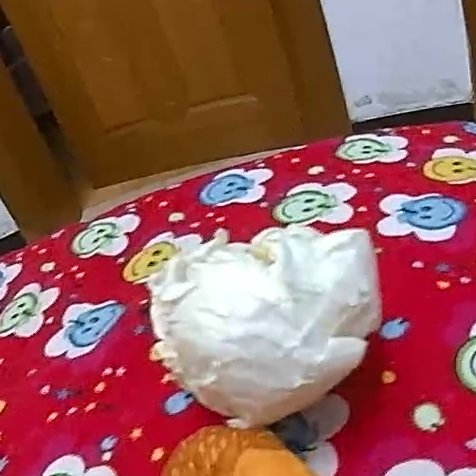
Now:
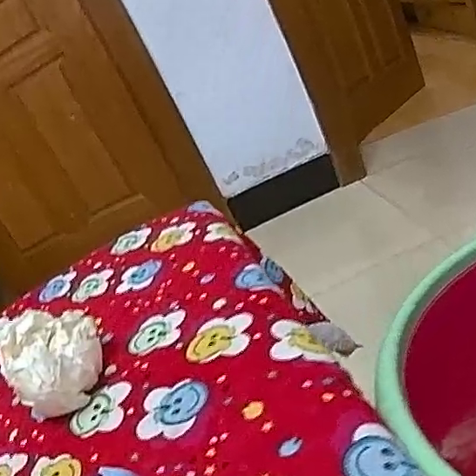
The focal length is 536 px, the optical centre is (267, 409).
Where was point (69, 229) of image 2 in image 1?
[163, 118]
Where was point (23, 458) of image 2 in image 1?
out of view
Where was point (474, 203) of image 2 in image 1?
out of view
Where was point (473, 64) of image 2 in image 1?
out of view
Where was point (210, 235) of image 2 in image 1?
out of view
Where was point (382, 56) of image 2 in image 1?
out of view
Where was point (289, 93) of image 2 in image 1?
[446, 29]
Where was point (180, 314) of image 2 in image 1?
out of view
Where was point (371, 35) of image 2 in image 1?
out of view
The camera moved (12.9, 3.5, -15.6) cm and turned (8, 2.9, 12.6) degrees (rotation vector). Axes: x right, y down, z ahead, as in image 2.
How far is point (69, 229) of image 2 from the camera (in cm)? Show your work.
Same point in image 1: (163, 118)
Lens distortion: too large to triangulate
Depth: about 169.8 cm
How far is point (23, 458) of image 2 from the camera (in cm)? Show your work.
Same point in image 1: out of view, so can't triangulate
Depth: about 27.8 cm
